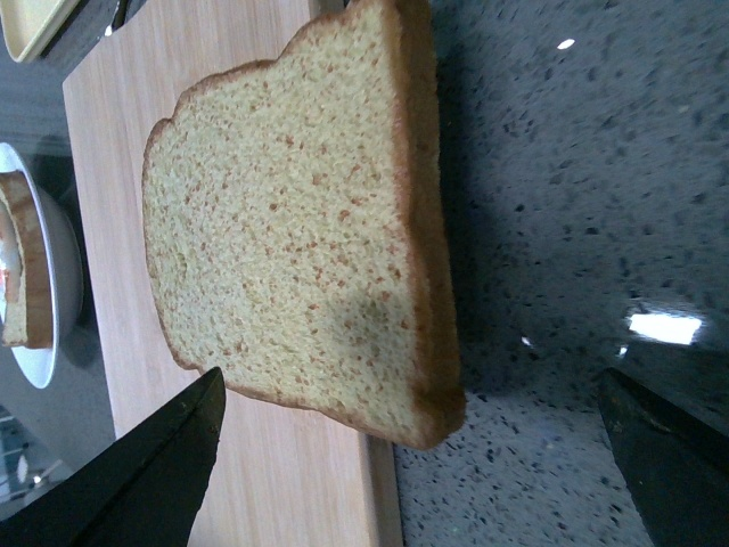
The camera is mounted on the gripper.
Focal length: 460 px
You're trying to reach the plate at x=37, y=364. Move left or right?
left
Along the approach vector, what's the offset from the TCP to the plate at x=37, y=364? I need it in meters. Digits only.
0.226
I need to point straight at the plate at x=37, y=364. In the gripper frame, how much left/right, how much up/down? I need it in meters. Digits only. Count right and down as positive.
-0.295, 0.191
